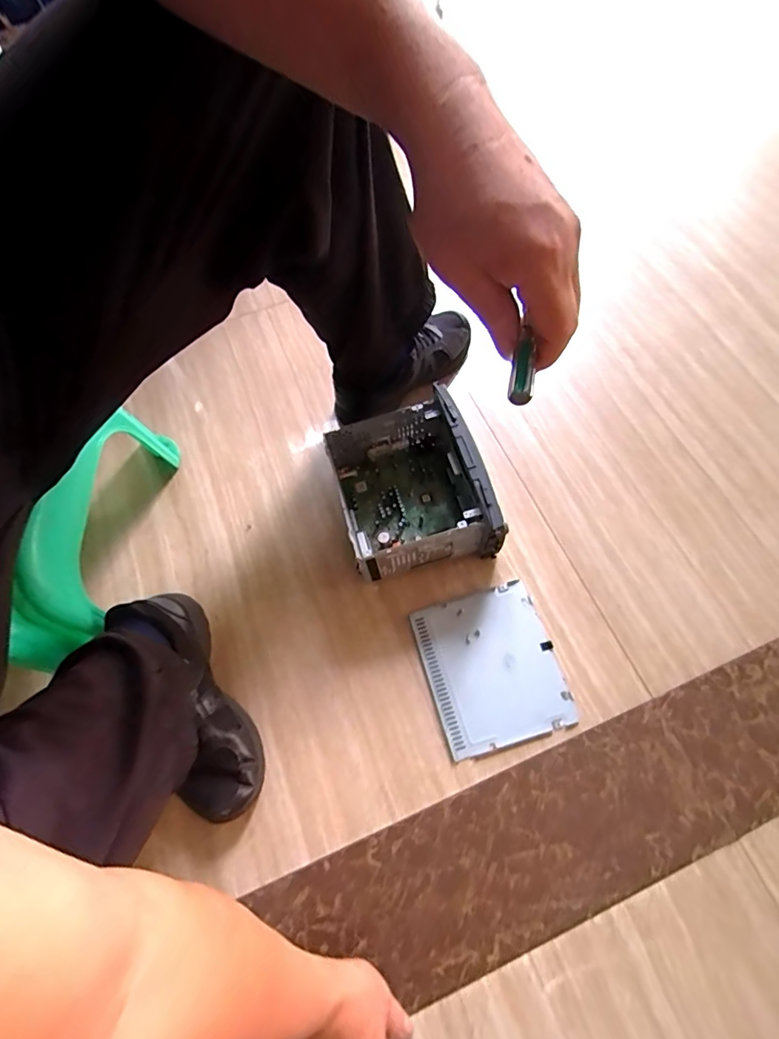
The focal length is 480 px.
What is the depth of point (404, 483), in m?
0.552
